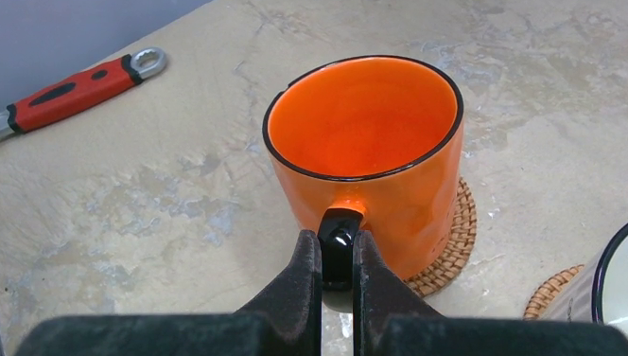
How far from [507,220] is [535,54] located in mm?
149

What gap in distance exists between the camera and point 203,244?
0.886ft

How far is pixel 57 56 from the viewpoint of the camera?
0.427 m

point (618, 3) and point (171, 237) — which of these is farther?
point (618, 3)

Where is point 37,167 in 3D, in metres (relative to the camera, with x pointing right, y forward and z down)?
(-0.217, 0.338, -0.008)

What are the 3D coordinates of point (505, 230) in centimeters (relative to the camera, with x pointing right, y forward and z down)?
(11.5, 23.6, 3.1)

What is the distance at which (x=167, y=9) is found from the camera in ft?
1.487

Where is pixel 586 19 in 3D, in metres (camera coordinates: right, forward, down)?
(0.219, 0.318, -0.127)

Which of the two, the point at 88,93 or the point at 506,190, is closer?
the point at 506,190

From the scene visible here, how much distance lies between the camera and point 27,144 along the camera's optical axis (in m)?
0.355

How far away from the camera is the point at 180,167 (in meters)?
0.311

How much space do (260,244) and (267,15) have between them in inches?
9.23

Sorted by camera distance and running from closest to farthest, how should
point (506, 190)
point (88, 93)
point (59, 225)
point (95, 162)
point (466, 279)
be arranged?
point (466, 279) < point (506, 190) < point (59, 225) < point (95, 162) < point (88, 93)

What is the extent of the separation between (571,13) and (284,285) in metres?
0.353

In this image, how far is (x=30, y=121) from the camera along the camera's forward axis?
355mm

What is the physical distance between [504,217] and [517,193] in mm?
19

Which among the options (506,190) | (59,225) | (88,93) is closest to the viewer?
(506,190)

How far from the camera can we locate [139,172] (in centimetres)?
31.5

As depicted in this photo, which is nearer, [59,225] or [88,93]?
[59,225]

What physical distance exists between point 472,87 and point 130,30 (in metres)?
0.351

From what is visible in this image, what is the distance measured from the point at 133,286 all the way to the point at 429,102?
0.688 ft

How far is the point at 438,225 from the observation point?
18.5 centimetres

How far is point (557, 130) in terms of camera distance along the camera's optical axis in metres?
0.267
